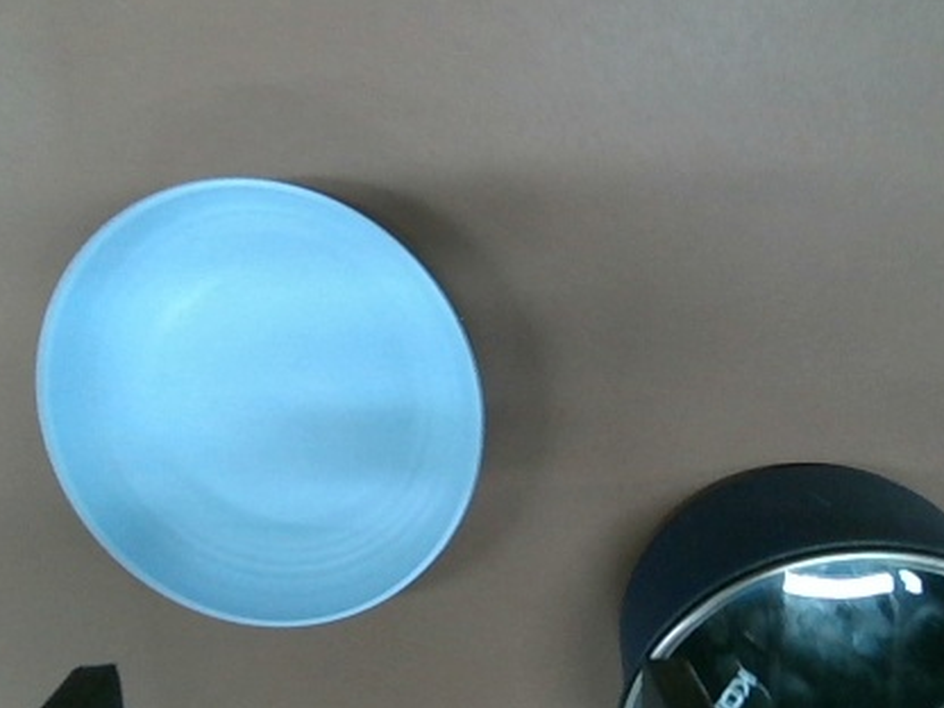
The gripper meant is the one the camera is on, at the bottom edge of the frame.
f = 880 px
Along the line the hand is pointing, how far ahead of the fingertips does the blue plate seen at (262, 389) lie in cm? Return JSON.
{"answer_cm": 24.0}
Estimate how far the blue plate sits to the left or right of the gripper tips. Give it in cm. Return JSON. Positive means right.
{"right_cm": -6.8}
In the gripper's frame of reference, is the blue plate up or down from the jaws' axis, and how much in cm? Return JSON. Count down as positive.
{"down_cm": -1.8}
